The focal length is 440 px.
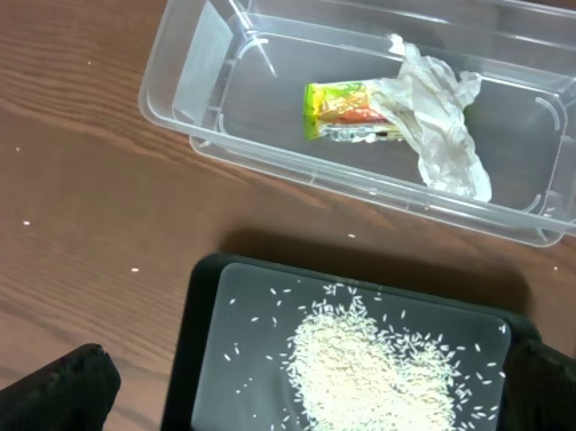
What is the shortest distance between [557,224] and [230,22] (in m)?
0.30

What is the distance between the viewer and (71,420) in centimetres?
8.3

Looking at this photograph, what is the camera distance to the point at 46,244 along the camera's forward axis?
0.44 metres

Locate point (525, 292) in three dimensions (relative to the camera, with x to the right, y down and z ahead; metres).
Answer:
(0.191, 0.062, 0.339)

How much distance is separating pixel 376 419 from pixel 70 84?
0.43 metres

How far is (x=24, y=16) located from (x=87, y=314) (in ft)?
1.07

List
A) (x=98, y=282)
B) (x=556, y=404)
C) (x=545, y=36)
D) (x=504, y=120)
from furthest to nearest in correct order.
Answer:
1. (x=98, y=282)
2. (x=504, y=120)
3. (x=545, y=36)
4. (x=556, y=404)

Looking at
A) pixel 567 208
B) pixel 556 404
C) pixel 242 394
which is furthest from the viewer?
pixel 242 394

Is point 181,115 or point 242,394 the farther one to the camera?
point 242,394

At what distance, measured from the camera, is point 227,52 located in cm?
39.8

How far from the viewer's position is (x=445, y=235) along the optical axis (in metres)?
0.36

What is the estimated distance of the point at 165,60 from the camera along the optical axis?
1.049 feet

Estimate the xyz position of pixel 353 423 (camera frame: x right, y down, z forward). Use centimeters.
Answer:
(5.4, 17.2, 35.6)

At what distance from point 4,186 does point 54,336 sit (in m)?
0.17

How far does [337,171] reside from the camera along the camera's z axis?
0.36m

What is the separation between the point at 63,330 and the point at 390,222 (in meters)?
0.33

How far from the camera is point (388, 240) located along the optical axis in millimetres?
367

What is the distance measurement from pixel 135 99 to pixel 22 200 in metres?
0.16

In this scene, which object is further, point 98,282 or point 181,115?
point 98,282

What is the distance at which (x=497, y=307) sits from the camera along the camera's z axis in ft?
1.13

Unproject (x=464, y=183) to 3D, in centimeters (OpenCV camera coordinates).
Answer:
(13.6, -2.5, 32.9)

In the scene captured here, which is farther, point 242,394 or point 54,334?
point 54,334

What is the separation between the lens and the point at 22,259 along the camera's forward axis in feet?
1.46
